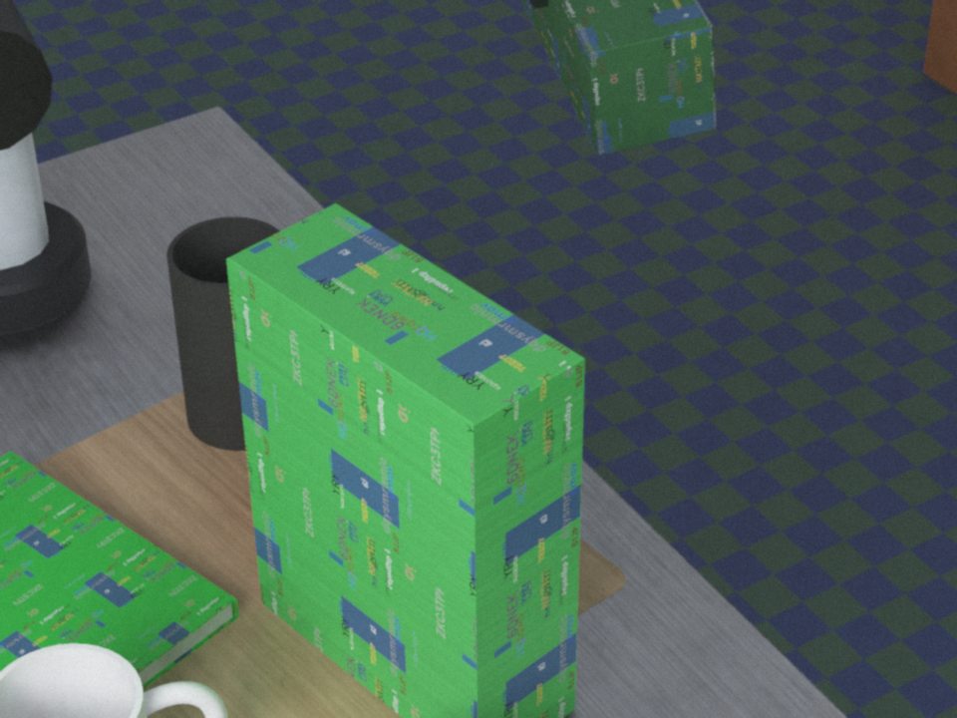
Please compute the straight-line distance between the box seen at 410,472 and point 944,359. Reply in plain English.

The box seen at 410,472 and point 944,359 are 1.87 metres apart.

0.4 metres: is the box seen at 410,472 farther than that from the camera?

yes

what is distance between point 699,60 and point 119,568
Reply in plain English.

A string stretched from point 699,60 to point 119,568 would measure 0.48 metres.

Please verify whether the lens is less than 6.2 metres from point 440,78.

yes

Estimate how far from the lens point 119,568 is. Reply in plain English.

Point 119,568 appears at a camera distance of 1.08 metres.

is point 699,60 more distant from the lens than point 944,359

no

